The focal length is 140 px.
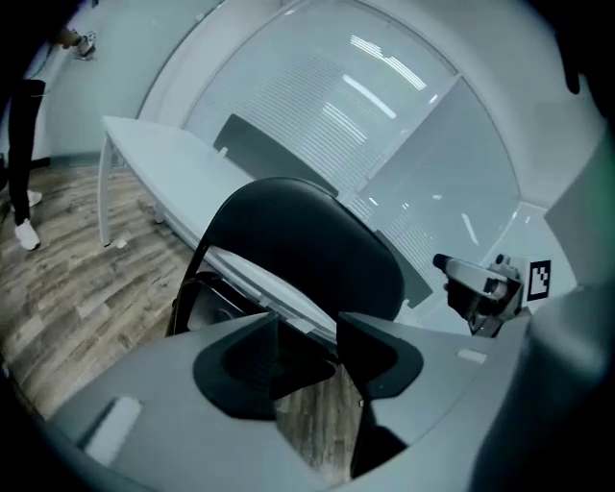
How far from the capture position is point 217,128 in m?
0.670

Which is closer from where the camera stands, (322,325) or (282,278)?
(282,278)

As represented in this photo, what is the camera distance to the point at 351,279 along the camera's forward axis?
0.260 metres

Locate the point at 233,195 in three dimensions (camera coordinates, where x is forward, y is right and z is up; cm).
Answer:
(22.9, -12.4, 8.3)

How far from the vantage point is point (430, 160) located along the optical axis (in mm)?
635

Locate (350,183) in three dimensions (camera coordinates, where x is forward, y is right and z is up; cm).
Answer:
(74.2, 24.6, 33.3)

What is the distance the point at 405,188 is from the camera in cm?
71.7

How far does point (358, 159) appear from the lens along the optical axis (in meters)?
0.693

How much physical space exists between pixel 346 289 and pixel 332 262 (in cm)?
6.5

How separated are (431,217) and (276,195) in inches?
40.04

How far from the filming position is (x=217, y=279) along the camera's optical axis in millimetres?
266

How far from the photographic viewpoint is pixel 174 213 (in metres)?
0.257

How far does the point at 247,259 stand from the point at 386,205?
80.8 centimetres

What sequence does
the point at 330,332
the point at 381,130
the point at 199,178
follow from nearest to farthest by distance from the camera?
the point at 330,332 < the point at 199,178 < the point at 381,130

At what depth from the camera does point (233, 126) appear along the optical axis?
0.641 meters

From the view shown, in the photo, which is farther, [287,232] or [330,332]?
[330,332]

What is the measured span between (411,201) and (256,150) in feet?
3.095

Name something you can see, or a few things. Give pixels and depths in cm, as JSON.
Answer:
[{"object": "chair", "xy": [307, 251], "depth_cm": 25.2}]
